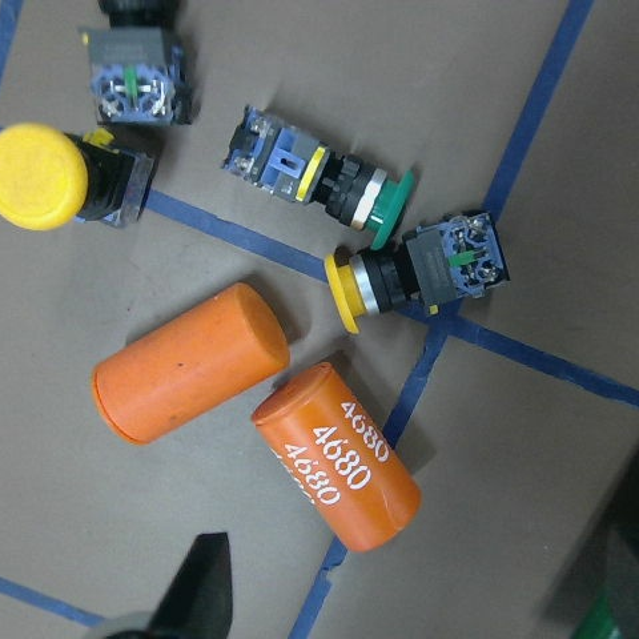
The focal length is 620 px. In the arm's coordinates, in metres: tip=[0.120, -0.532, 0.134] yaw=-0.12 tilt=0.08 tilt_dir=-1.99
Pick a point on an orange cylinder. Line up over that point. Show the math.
Orange cylinder: at (316, 426)
Spot straight below the gripper: (399, 376)
Offset right in the image: about -0.039 m
Offset up in the image: about -0.011 m
Image right, in the arm's axes = (cos(yaw), sin(yaw)) = (cos(-0.12), sin(-0.12)) = (0.993, -0.120)
Image up, in the arm's axes = (-sin(yaw), cos(yaw)) = (0.120, 0.993)
Move = offset right * image right + offset up * image up = -0.039 * (0.993, -0.120) + (-0.011) * (0.120, 0.993) = (-0.040, -0.006) m
Goal = tip + move = (0.120, -0.532) + (-0.040, -0.006) = (0.080, -0.538) m
Distance to move = sqrt((-0.040)^2 + (-0.006)^2) = 0.040 m
Lined up before the move (within 0.02 m)? 0.040 >= 0.02, so no
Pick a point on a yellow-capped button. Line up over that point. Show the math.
Yellow-capped button: at (32, 165)
Spot straight below the gripper: (399, 376)
Offset right in the image: about -0.131 m
Offset up in the image: about 0.103 m
Image right, in the arm's axes = (cos(yaw), sin(yaw)) = (cos(-0.12), sin(-0.12)) = (0.993, -0.120)
Image up, in the arm's axes = (-sin(yaw), cos(yaw)) = (0.120, 0.993)
Move = offset right * image right + offset up * image up = -0.131 * (0.993, -0.120) + 0.103 * (0.120, 0.993) = (-0.118, 0.118) m
Goal = tip + move = (0.120, -0.532) + (-0.118, 0.118) = (0.002, -0.414) m
Distance to move = sqrt((-0.118)^2 + 0.118^2) = 0.167 m
Lined up before the move (within 0.02 m)? 0.167 >= 0.02, so no
